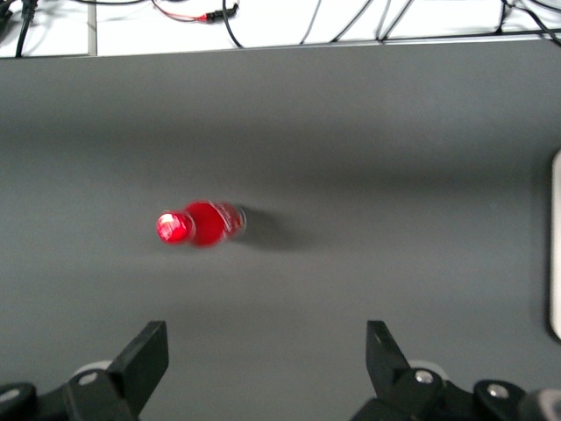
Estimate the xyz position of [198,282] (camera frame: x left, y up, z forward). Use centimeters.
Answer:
(12.0, -10.0, 47.0)

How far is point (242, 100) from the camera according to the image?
1.533 feet

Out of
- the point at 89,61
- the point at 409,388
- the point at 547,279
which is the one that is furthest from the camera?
the point at 89,61

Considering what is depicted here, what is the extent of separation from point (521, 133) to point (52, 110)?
0.655 meters

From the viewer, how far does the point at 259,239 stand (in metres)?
0.465

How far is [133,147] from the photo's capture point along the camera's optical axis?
47.9 centimetres

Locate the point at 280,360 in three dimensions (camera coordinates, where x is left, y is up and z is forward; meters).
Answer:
(0.005, -0.205, 0.461)

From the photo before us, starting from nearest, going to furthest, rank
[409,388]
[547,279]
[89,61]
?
[409,388] → [547,279] → [89,61]

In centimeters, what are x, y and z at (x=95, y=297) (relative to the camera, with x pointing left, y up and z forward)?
(27.1, -12.5, 48.3)

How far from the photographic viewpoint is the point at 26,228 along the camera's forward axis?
49.2 centimetres

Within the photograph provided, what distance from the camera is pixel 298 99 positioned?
0.461 m

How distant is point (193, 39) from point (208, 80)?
0.229ft

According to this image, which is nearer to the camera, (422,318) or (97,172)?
(422,318)

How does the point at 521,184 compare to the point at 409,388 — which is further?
the point at 521,184

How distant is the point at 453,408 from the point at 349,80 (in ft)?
1.425

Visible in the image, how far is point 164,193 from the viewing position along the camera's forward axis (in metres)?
0.476

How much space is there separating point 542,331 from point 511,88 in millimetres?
320

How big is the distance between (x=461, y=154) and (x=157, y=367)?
44.5cm

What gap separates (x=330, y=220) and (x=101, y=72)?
39.1 cm

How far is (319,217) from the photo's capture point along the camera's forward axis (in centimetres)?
45.8

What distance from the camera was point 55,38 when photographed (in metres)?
0.497

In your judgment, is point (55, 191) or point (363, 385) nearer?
point (363, 385)

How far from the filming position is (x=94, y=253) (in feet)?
1.587
